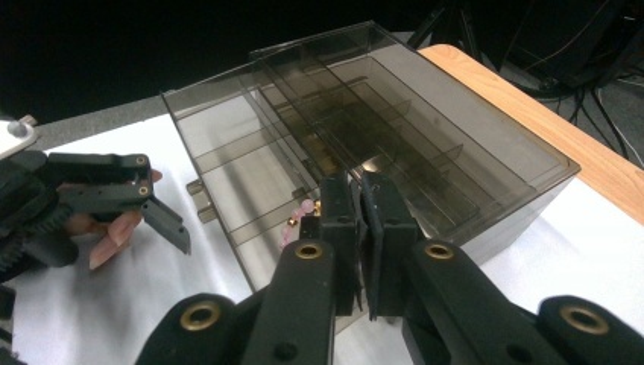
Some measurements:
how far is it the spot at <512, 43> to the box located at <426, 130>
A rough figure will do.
approx 56 inches

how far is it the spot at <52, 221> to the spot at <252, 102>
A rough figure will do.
approx 7 inches

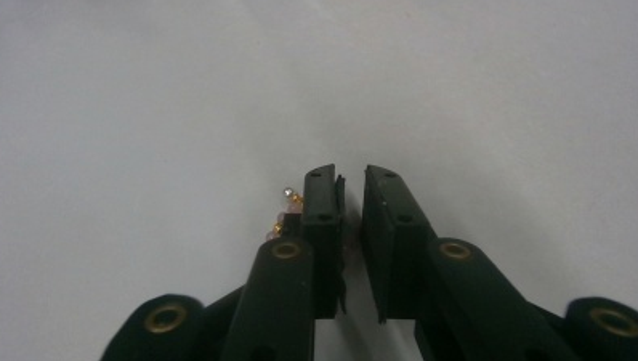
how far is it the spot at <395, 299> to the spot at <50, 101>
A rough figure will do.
approx 6 inches

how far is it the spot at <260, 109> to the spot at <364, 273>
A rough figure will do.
approx 3 inches

